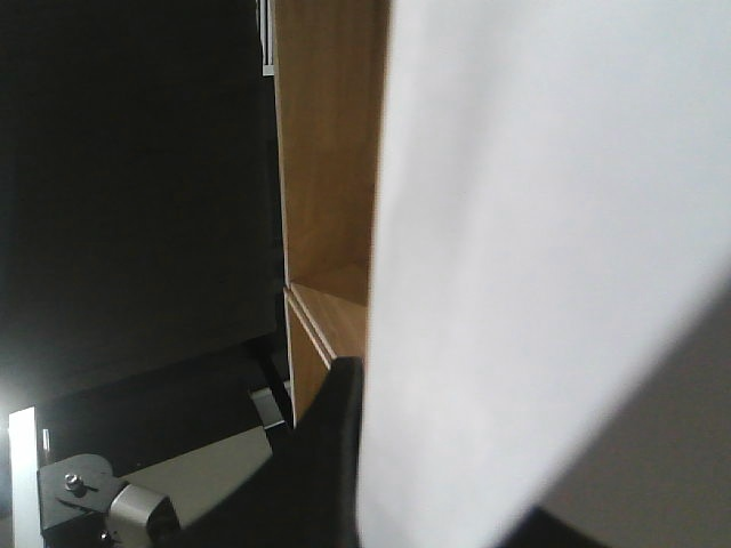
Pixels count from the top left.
- In this picture, how far from the camera is pixel column 709, row 407? Measure in centimetres.
- 11.3 cm
- In this picture, how far from the camera is pixel column 709, row 277? Measure in centimetres.
- 6.6 cm
- In this picture, how far from the camera is pixel column 328, row 473? Measure in centimetres.
- 7.6 cm
- In this picture, how far from the camera is pixel column 425, row 491? Measure in centimetres.
- 8.0 cm
- In this picture, how far from the camera is pixel column 307, row 466? Measure in centimetres.
- 7.8 cm
